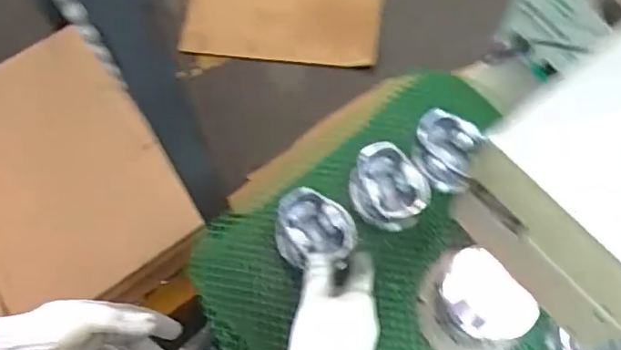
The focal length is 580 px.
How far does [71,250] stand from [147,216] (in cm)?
17.0

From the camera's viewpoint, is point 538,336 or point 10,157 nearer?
point 538,336

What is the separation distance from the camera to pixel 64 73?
44.61 inches

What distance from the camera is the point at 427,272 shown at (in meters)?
0.62

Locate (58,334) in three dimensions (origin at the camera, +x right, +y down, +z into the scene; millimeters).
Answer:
(-202, 128, 460)

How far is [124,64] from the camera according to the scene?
46.3 centimetres

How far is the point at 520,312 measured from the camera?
51.3 centimetres

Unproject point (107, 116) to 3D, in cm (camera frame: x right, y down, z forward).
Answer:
(-40.0, -11.6, 113.7)

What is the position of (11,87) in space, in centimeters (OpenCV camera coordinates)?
(-59.8, -17.4, 115.0)

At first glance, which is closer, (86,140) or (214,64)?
(86,140)

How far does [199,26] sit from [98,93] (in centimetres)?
74.5

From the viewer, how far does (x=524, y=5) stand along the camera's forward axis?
2.220 ft

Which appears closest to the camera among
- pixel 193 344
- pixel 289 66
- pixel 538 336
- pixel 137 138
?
pixel 538 336

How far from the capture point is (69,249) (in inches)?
44.15

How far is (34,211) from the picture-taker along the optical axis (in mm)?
1147

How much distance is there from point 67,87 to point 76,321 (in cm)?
78.7

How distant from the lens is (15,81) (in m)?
1.15

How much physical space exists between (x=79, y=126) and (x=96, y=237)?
8.82 inches

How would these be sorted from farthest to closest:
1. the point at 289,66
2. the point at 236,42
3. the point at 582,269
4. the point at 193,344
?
the point at 236,42
the point at 289,66
the point at 193,344
the point at 582,269

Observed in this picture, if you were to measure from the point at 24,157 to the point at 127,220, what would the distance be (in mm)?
254

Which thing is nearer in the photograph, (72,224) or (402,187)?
(402,187)

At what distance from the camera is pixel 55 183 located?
115.4 cm

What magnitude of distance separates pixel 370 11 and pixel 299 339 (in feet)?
4.61
